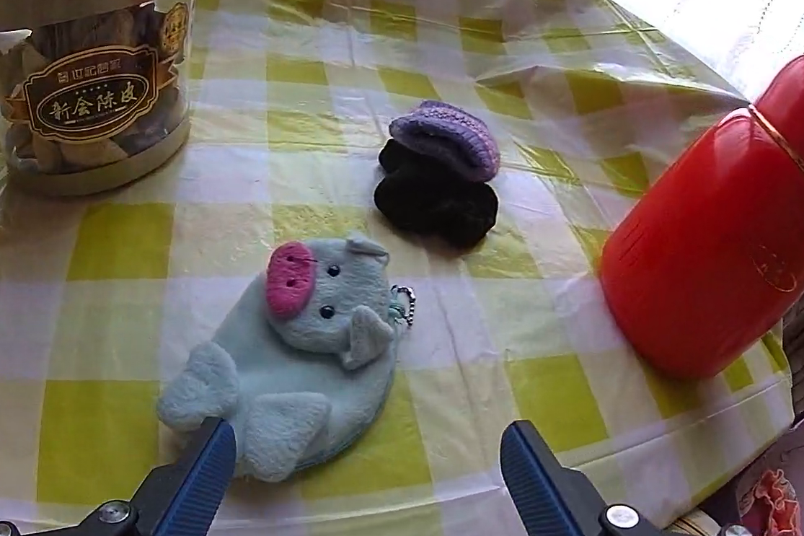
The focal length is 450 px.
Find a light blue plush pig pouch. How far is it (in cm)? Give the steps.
Position in the image: (295, 362)
Edges: (235, 304), (375, 419)
Span in pixels = √((375 - 235)² + (419 - 304)²) = 181 px
True span ≈ 7.8 cm
Depth = focal length · true span / span in pixels = 450 · 7.8 / 181 = 19.4 cm
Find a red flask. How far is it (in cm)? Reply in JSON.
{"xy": [735, 232], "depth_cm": 18.3}
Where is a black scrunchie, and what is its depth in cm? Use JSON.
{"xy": [435, 203], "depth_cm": 26.2}
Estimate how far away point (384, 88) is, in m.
0.385
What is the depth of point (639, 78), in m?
0.385
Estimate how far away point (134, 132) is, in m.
0.212
